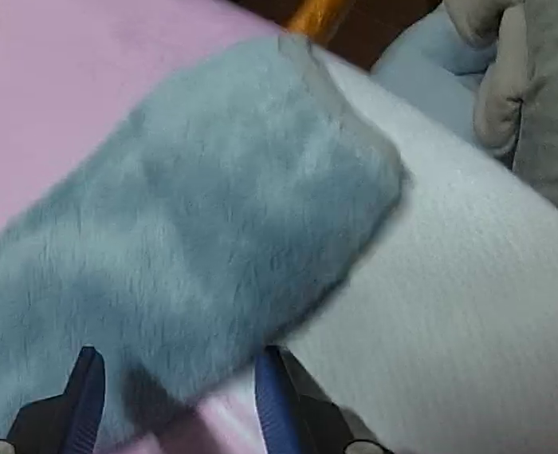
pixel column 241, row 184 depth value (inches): 5
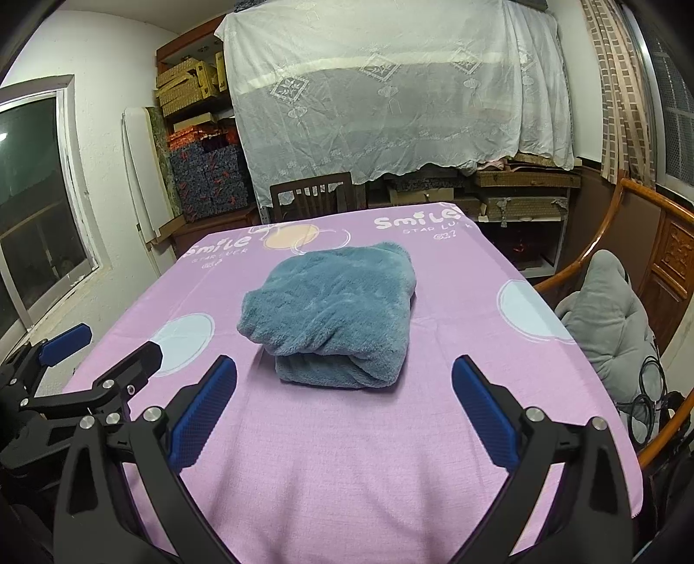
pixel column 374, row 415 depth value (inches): 10
